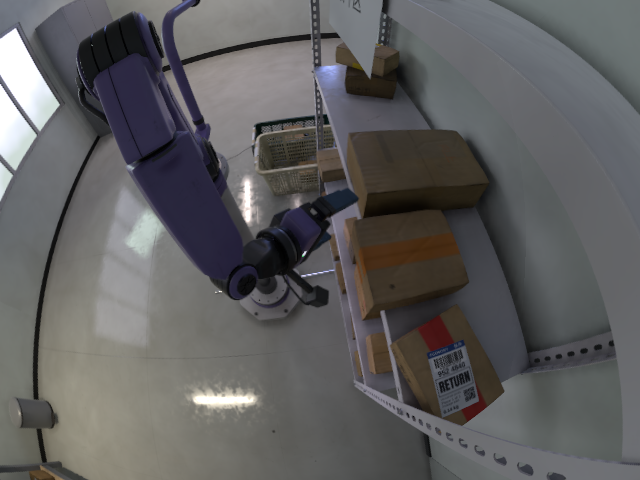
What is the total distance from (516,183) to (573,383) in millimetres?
429

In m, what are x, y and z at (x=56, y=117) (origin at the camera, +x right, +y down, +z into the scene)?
(-2.858, -1.328, 1.568)

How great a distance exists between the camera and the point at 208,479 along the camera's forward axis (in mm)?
929

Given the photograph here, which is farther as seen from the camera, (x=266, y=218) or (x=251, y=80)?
(x=251, y=80)

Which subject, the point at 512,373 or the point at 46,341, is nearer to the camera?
the point at 512,373

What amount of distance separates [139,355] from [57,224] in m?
1.836

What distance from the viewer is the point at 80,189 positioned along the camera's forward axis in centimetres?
197.9

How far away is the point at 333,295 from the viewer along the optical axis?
4.728 feet

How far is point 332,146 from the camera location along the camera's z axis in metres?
1.881

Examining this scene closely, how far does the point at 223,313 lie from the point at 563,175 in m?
1.549

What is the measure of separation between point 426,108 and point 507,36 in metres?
0.701

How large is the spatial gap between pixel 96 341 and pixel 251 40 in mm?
4186

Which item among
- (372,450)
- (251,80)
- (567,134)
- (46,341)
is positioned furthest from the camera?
(251,80)

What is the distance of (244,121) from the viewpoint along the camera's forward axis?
2.205 metres

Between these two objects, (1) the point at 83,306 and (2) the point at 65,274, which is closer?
(1) the point at 83,306

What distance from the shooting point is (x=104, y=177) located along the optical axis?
2016 mm

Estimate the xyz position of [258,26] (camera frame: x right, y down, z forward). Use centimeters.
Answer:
(-90.6, -314.4, 288.5)

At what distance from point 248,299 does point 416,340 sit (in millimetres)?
1161

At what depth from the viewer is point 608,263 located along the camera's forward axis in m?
0.061

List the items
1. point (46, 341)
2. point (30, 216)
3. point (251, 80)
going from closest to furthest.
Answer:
point (46, 341)
point (30, 216)
point (251, 80)

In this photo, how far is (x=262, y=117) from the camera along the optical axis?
2.217 meters

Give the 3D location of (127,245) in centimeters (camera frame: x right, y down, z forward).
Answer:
(-147.5, 4.2, 163.2)

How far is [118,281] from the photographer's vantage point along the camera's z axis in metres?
1.496
